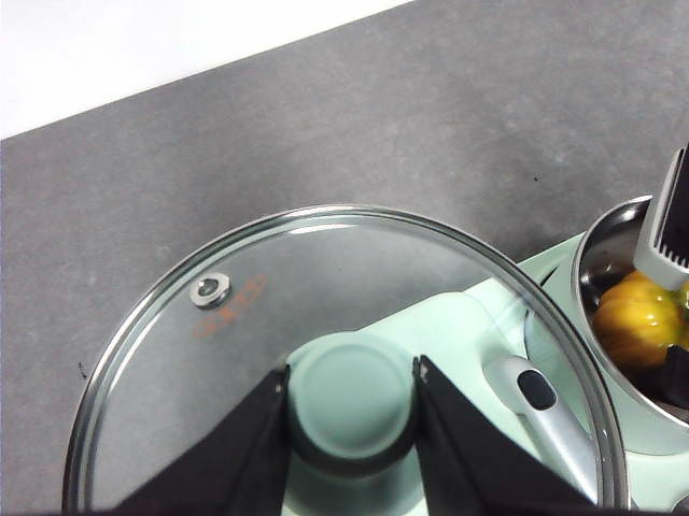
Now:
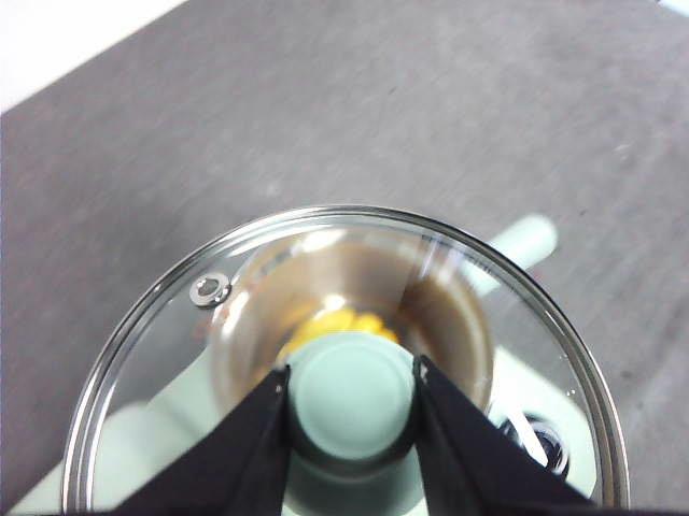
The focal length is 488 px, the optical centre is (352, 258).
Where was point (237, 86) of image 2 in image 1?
[545, 56]
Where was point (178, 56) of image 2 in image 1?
[496, 15]
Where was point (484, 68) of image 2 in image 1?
out of view
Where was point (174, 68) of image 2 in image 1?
[492, 25]
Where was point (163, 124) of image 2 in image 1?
[473, 72]
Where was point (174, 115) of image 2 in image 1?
[484, 67]
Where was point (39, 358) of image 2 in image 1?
hidden
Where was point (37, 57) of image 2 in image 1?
out of view
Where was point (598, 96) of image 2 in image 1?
out of view
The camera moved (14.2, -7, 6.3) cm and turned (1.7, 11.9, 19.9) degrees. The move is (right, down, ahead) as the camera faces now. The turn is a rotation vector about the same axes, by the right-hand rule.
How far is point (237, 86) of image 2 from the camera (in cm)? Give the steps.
Match in image 1: (545, 56)
Lens distortion: small
Without the rotation = (545, 56) rotated by (-1.7, -11.9, -19.9) degrees = (364, 47)
Shift in x = 364 - 237 = 127 px
Pixels from centre = 364 - 352 = 12 px
Depth = (focal length · move right - pixels from centre · move ahead) / shift = (488 · 14.2 - 12 · 6.3) / 127 = (6929.6 - 75.6) / 127 = 6854 / 127 = 54.0 cm
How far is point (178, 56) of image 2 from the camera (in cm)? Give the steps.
Match in image 1: (496, 15)
Lens distortion: small
Without the rotation = (496, 15) rotated by (-1.7, -11.9, -19.9) degrees = (307, 21)
Shift in x = 307 - 178 = 129 px
Pixels from centre = 307 - 352 = -45 px
Depth = (focal length · move right - pixels from centre · move ahead) / shift = (488 · 14.2 - (-45) · 6.3) / 129 = (6929.6 - (-283.5)) / 129 = 7213.1 / 129 = 55.9 cm
